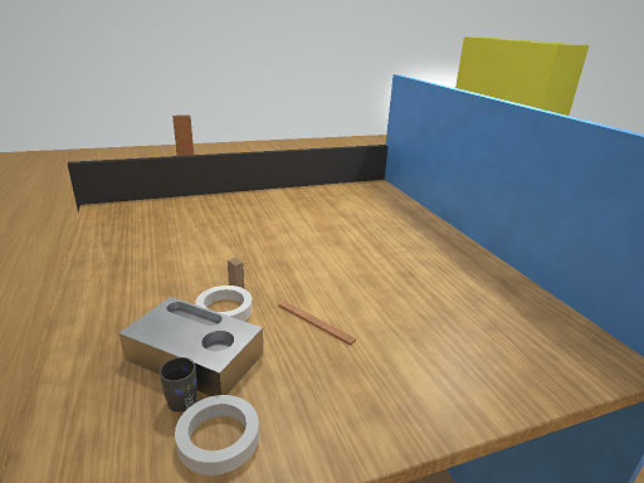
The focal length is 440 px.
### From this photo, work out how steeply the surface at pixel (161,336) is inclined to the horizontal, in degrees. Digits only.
0

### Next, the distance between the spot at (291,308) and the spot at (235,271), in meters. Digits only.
0.140

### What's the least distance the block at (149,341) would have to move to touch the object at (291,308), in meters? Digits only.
0.117

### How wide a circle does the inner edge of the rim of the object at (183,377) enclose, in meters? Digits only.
0.045

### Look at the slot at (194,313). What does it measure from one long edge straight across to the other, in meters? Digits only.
0.033

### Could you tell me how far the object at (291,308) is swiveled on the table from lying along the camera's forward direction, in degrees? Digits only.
52

